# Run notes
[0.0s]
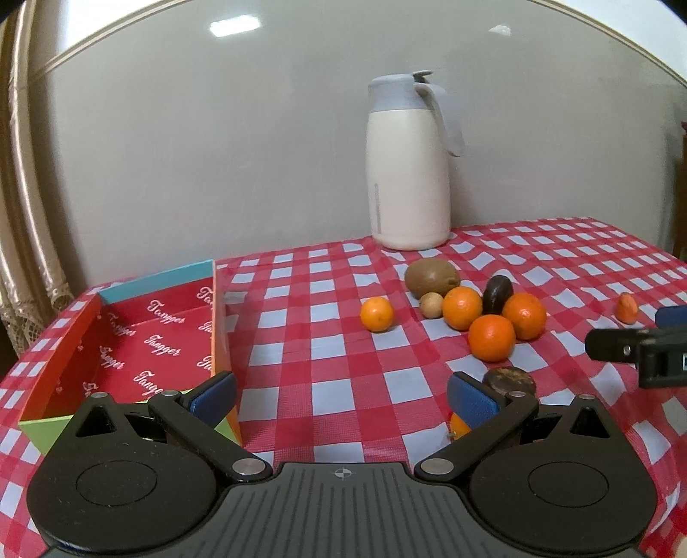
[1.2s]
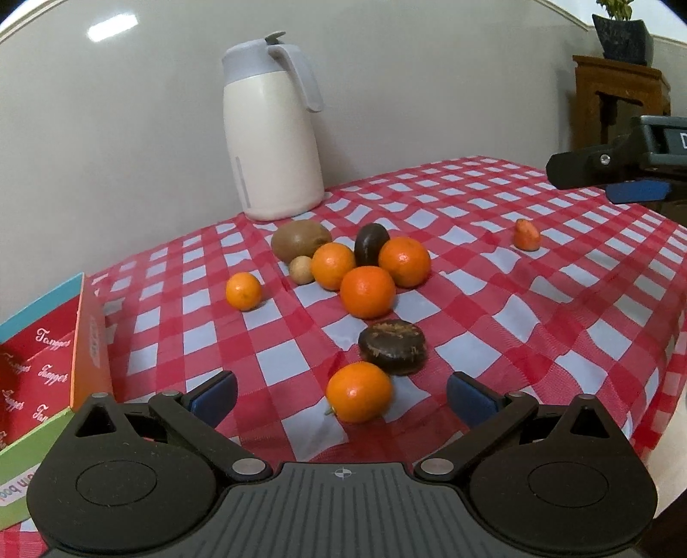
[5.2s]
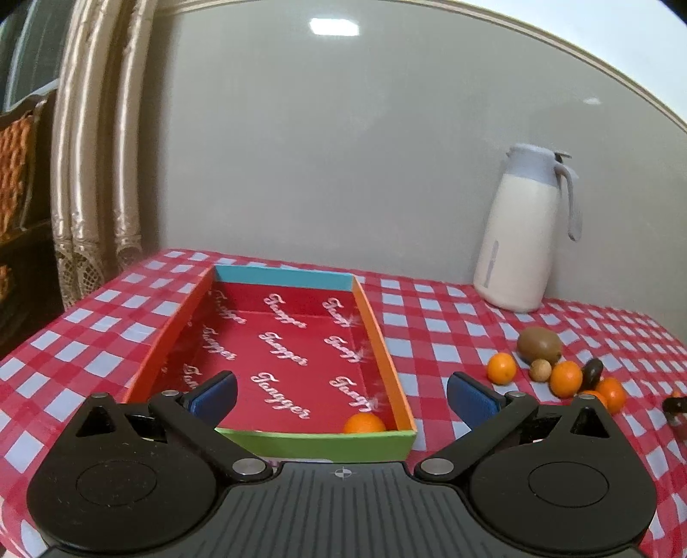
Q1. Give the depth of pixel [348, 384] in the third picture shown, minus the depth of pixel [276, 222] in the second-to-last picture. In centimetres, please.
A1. -15.2

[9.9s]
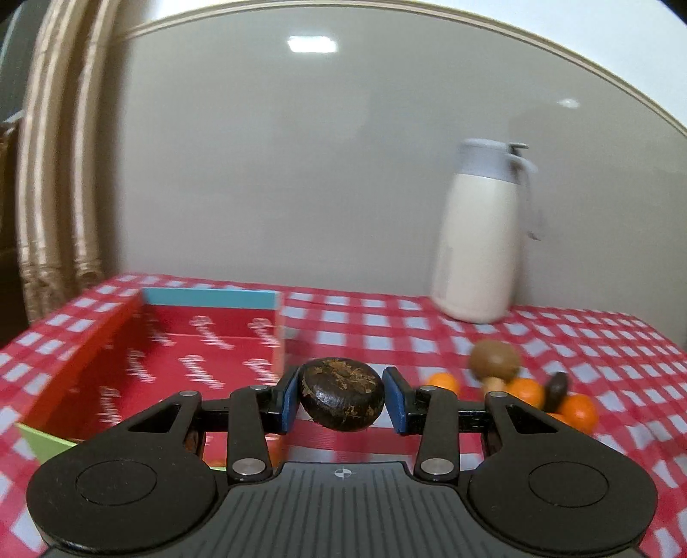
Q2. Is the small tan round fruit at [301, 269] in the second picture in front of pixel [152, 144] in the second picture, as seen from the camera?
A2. Yes.

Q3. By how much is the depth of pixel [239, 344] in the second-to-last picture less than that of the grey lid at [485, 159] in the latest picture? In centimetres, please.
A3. 6.6

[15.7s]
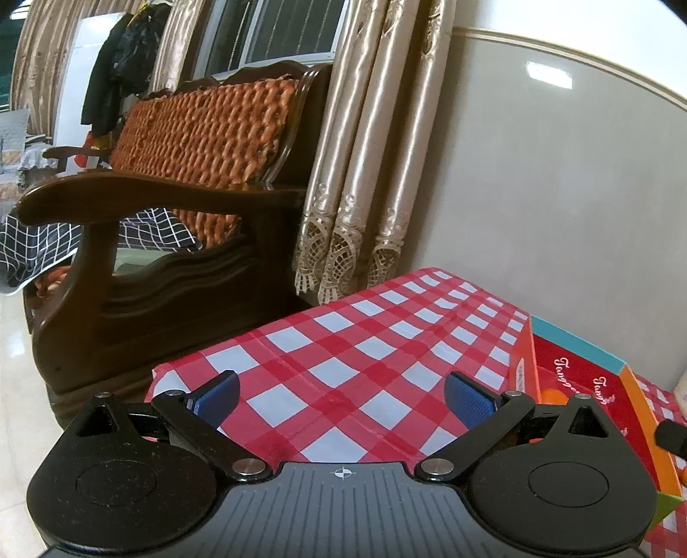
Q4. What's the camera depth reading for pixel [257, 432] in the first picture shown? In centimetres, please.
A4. 19.7

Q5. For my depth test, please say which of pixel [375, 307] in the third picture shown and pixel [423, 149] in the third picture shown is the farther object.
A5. pixel [423, 149] in the third picture shown

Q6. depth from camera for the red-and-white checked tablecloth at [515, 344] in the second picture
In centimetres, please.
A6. 18.1

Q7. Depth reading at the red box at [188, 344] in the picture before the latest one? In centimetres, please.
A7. 31.5

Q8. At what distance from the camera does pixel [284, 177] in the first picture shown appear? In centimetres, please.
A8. 51.9

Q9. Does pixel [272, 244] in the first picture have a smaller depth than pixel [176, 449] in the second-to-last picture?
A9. No.

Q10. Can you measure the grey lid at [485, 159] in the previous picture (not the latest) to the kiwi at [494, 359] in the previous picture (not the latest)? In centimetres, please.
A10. 26.2

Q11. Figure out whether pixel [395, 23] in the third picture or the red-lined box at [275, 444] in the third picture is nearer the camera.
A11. red-lined box at [275, 444] in the third picture

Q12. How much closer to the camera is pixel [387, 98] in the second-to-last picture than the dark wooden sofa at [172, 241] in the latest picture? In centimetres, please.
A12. 23.9

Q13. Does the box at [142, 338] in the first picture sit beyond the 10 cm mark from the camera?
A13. Yes.

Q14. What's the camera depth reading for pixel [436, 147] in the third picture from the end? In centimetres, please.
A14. 49.4

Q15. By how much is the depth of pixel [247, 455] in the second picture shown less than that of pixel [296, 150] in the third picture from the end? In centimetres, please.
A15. 45.1

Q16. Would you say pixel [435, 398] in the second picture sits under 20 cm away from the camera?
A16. Yes.

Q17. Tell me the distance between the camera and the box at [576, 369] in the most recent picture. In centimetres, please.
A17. 31.3

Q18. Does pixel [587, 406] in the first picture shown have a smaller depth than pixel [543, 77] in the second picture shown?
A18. Yes.

